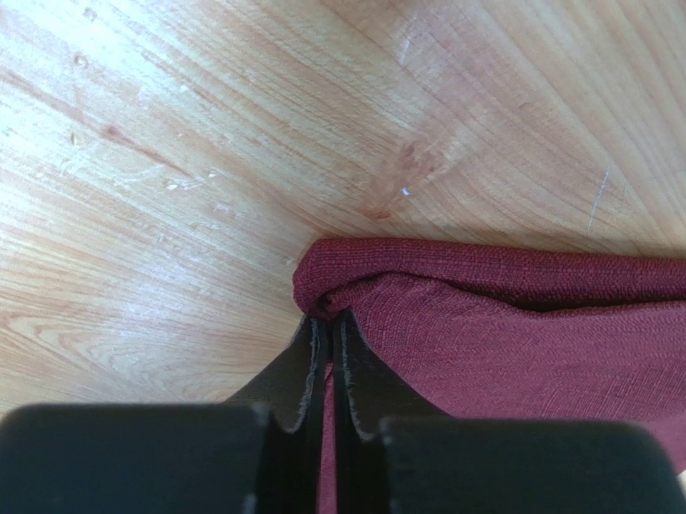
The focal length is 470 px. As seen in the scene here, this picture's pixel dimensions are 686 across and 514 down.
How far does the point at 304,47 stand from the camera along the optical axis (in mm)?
92

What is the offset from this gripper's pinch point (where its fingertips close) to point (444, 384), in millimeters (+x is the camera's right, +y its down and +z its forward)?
(45, 31, 36)

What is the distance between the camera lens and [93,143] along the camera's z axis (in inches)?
4.03

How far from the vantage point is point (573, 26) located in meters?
0.094

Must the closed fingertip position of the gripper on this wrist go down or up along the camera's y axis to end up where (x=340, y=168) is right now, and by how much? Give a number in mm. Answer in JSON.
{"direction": "up", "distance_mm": 42}

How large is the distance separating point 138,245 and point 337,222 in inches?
2.14

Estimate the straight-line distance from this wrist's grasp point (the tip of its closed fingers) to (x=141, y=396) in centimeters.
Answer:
8.7

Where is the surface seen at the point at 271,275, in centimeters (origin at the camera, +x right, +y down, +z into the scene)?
(-2.1, 0.5, 13.7)

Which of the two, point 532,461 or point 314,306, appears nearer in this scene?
point 532,461

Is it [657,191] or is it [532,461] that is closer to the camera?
[532,461]

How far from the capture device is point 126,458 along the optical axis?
0.099 feet

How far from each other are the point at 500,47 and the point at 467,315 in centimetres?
8.5

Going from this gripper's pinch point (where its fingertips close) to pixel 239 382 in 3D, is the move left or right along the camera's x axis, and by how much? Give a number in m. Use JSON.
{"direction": "left", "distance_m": 0.036}

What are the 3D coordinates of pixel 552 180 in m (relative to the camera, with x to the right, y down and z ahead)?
(0.055, -0.020, 0.122)

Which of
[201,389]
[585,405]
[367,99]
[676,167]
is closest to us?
[367,99]

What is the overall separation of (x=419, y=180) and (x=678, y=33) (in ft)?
0.199

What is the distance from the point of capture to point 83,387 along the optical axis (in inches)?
6.69

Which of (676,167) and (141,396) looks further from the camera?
(141,396)

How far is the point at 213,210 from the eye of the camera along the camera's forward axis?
0.389ft

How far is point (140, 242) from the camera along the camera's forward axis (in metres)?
0.124

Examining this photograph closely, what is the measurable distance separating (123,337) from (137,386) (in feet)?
0.104

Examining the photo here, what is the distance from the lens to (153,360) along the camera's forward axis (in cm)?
16.2

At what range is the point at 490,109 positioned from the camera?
106 millimetres

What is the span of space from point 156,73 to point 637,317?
164mm

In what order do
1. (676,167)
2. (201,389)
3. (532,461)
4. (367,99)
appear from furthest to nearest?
(201,389)
(676,167)
(367,99)
(532,461)

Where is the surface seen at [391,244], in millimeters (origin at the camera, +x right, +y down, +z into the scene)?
(13, -4, 131)

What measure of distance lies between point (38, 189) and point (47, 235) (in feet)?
0.050
